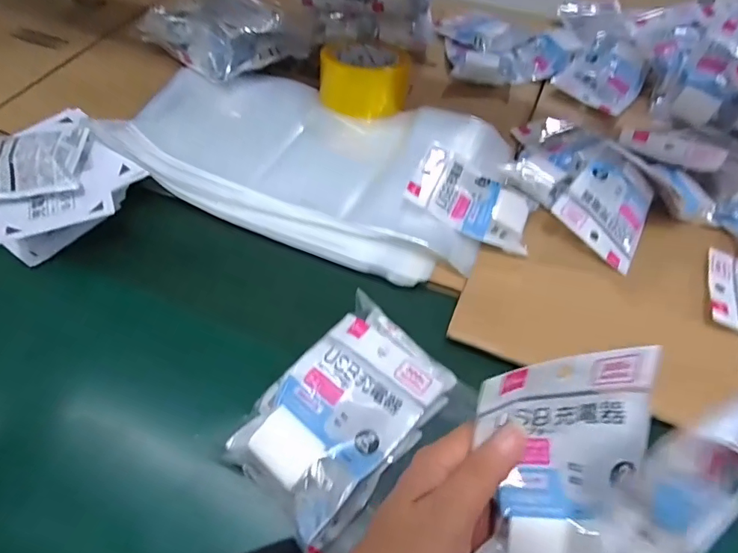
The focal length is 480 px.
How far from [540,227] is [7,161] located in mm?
530

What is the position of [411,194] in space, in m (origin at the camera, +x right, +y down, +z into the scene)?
(0.041, -0.079, 0.463)

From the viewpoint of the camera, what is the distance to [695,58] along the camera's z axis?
0.602m

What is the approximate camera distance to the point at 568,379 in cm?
24.3

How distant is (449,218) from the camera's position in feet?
1.538

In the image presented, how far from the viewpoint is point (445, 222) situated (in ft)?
1.532

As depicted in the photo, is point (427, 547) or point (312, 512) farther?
point (312, 512)

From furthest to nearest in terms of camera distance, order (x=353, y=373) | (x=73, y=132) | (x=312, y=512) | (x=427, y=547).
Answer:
(x=73, y=132)
(x=353, y=373)
(x=312, y=512)
(x=427, y=547)

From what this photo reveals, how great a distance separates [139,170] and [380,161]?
0.255 m

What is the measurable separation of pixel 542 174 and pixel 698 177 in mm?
205

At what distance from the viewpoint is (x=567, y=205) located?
475mm

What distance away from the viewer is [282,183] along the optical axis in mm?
523

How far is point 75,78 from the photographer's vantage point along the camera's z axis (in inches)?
27.32

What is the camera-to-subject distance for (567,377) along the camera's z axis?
0.798 ft

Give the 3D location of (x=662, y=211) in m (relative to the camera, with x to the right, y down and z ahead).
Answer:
(0.321, -0.071, 0.524)

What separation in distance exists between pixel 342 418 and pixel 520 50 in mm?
601

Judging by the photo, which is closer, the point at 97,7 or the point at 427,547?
the point at 427,547

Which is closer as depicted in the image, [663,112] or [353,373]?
[353,373]

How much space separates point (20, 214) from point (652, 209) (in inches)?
25.13

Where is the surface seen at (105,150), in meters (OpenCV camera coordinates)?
(-0.275, -0.131, 0.502)

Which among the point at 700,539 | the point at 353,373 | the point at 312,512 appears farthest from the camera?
the point at 353,373

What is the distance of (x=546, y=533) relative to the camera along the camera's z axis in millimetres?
245

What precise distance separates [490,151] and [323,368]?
33.3 cm
